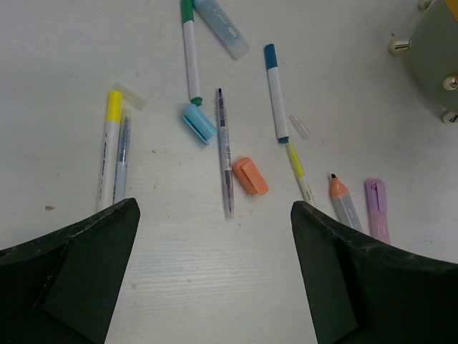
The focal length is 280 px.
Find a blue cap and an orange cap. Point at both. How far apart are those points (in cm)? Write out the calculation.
Blue cap: at (195, 117), depth ~ 28.7 cm
Orange cap: at (245, 171), depth ~ 30.5 cm
Offset in the image plane ~ 7.6 cm
Depth offset = 30.5 - 28.7 = 1.8 cm
Distance = sqrt(offset in the image plane**2 + depth offset**2) = sqrt(7.6**2 + 1.8**2) = 7.8 cm
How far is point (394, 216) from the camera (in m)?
0.404
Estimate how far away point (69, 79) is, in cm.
26.2
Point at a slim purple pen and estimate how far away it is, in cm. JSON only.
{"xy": [376, 189], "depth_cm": 38.0}
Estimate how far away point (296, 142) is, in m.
0.352
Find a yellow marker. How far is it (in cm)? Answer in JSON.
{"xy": [295, 160], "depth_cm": 34.3}
